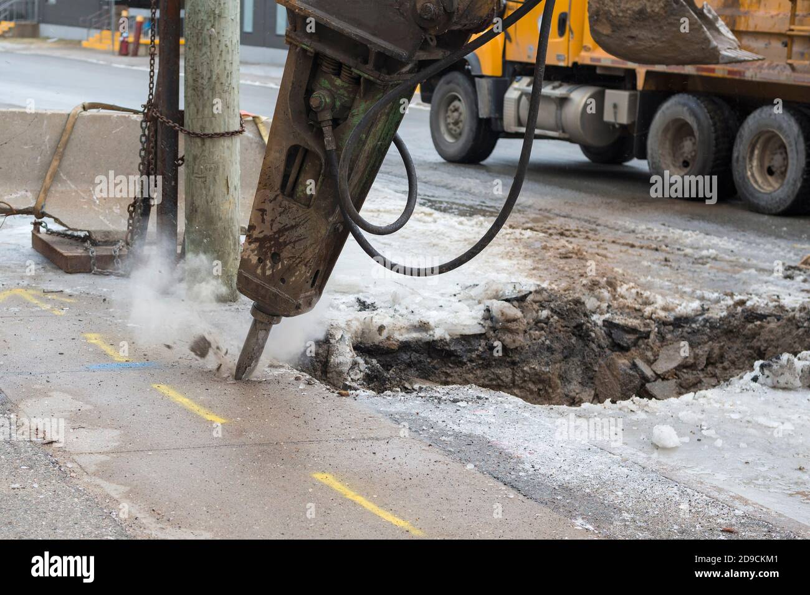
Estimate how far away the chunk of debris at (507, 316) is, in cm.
677.0
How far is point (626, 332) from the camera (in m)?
7.043
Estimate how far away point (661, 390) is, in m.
6.730
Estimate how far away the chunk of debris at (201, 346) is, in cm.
580.9
